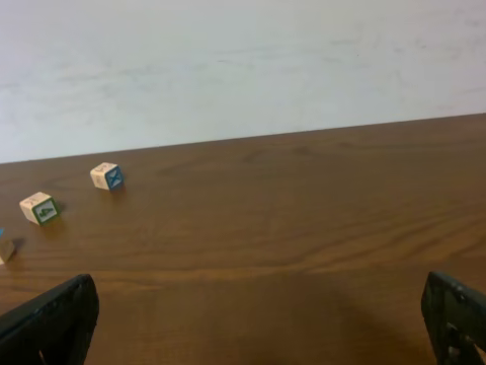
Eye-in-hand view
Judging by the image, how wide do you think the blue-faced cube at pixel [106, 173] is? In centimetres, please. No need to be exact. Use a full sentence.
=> To grasp the blue-faced cube at pixel [106, 173], the gripper must open about 4 cm.
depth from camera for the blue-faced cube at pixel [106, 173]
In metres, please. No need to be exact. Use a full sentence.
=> Along the camera's viewing axis, the blue-faced cube at pixel [106, 173] is 0.48 m out.
